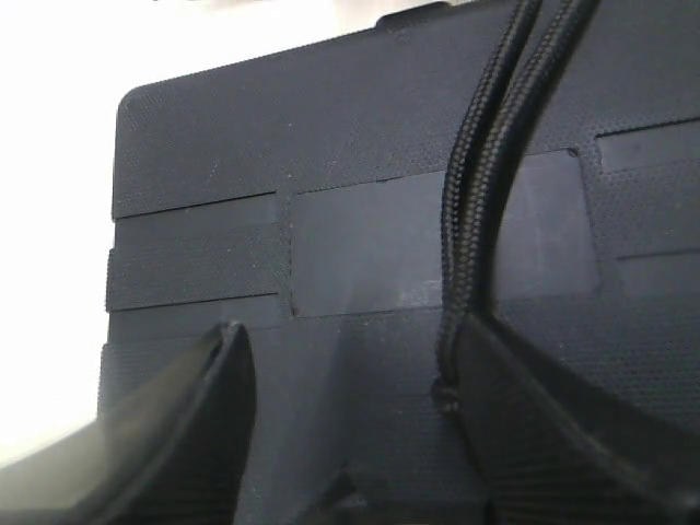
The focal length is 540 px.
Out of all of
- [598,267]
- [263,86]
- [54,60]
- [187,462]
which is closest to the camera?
[187,462]

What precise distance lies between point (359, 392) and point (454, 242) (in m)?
0.056

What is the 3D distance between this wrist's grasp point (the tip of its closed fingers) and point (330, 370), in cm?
5.7

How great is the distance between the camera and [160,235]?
216 mm

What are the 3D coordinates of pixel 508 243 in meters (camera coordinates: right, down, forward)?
(0.050, 0.002, 0.168)

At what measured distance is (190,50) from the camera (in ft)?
1.012

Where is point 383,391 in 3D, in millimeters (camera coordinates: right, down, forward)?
(11, 48, 168)

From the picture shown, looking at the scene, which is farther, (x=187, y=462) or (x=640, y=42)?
(x=640, y=42)

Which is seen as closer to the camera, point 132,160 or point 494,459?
point 494,459

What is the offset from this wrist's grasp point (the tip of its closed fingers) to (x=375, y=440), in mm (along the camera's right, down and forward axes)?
(7, 30, 45)

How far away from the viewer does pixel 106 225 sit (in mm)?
306

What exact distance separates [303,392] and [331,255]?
0.152ft

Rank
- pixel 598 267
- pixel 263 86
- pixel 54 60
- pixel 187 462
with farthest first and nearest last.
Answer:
pixel 54 60
pixel 263 86
pixel 598 267
pixel 187 462

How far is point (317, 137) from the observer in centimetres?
20.2

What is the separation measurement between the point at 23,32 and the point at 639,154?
0.392 meters

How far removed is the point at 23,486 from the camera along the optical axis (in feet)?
0.194

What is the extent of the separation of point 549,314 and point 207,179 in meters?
0.136

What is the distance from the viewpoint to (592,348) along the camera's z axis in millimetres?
153

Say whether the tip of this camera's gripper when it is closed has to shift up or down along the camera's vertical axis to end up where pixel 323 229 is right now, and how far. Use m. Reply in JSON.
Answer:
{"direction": "up", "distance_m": 0.035}

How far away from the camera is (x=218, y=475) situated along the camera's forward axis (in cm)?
9.5

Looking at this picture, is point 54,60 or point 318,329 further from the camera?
point 54,60

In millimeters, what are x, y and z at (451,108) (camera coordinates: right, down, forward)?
(35, -44, 184)

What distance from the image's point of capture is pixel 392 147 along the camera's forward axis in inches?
7.45

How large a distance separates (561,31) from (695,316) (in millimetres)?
93

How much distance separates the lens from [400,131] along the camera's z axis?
19.0 centimetres

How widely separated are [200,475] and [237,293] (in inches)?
4.38

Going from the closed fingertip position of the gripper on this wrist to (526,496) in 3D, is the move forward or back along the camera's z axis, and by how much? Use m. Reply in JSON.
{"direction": "back", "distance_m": 0.037}
